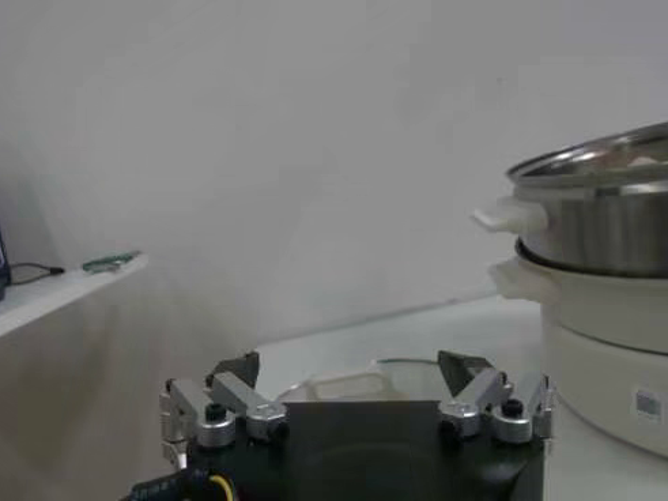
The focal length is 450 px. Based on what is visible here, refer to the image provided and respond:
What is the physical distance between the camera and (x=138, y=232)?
78.6 cm

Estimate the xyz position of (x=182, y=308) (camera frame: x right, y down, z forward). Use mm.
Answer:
(-274, 105, 805)

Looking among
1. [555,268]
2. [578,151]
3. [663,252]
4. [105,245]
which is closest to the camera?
[663,252]

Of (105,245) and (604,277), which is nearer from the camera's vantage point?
(604,277)

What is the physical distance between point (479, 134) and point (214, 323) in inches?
21.63

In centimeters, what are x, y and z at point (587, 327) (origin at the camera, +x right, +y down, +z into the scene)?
(19.6, 5.9, 34.6)

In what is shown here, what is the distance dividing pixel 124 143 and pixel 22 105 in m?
0.198

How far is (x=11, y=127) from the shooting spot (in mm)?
776

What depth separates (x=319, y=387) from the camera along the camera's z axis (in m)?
0.450

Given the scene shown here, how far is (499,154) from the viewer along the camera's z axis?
68.9 cm

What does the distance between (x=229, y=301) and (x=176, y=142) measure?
0.287 m

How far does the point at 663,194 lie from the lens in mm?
270

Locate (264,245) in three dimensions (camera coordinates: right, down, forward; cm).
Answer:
(-11.9, -0.8, 76.3)

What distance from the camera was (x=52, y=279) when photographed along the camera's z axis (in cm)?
63.8

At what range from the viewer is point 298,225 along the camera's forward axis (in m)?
0.749

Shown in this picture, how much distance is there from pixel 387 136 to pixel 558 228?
40.5 centimetres

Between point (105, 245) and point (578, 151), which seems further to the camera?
point (105, 245)

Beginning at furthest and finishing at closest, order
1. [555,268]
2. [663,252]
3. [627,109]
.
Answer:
[627,109] > [555,268] > [663,252]

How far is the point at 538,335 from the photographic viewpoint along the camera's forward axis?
22.13 inches

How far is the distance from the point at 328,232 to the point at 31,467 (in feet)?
2.668

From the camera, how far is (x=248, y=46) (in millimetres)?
701

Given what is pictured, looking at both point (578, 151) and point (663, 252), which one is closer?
point (663, 252)

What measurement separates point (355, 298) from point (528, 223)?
0.435 m
